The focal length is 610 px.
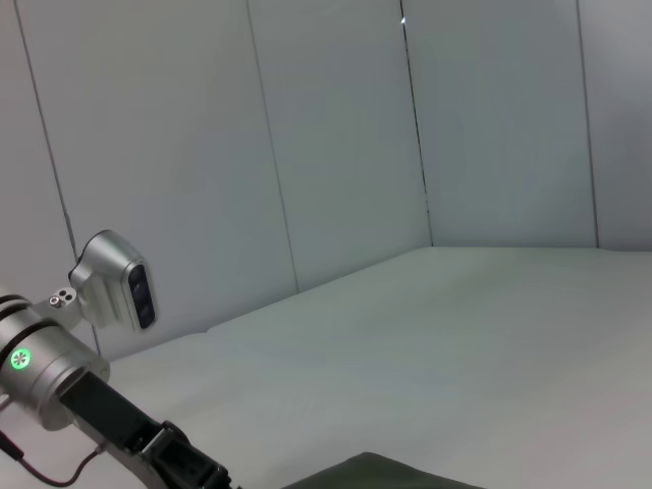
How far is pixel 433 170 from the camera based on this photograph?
52.22 inches

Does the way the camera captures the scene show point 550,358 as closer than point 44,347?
No

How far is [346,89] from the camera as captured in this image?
119.2cm

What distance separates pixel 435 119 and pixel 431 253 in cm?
27.9

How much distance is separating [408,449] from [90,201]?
584 mm

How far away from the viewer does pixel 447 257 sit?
1.234 m

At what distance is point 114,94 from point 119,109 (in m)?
0.022

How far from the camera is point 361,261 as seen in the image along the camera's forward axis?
1.247m

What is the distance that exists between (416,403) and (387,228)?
0.716m

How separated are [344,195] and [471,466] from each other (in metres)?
0.775

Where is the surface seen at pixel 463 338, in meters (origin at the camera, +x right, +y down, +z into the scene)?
(0.162, 0.114, 0.764)

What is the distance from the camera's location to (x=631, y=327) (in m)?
0.713

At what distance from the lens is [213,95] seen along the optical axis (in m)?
0.996

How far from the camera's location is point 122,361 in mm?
911

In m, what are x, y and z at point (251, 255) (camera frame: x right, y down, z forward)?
(-0.140, 0.015, 1.062)

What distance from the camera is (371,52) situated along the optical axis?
123.3cm

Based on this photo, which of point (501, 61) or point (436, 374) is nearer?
point (436, 374)

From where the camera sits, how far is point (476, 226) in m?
1.288

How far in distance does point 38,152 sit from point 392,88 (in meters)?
0.715

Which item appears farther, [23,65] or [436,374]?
[23,65]

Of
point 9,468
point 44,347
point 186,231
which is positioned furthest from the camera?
point 186,231

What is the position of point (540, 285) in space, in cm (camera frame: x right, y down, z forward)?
(31.5, 5.9, 93.8)

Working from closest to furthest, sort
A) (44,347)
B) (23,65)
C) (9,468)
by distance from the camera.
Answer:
(44,347) < (9,468) < (23,65)
